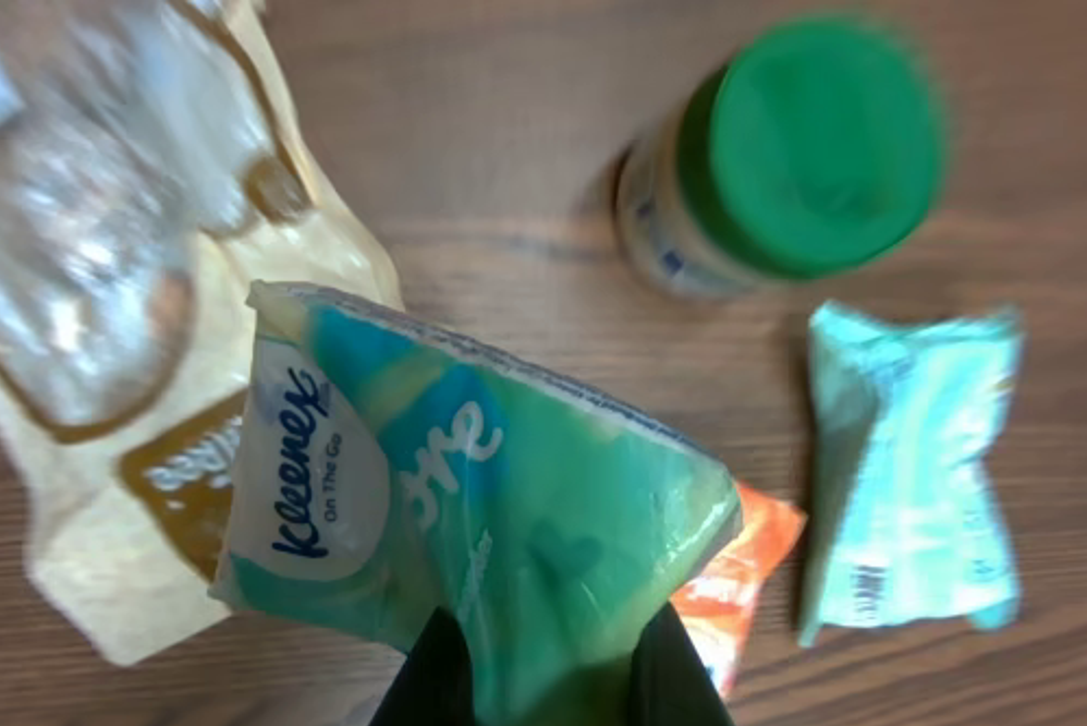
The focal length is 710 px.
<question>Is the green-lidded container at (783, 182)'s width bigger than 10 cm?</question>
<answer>No.</answer>
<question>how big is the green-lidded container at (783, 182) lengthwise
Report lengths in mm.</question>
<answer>It's 93 mm long.</answer>
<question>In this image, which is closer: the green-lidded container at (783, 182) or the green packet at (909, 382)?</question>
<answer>The green-lidded container sits closer.</answer>
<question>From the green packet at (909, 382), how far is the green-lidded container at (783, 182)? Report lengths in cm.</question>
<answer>I'd say 10.0 cm.</answer>
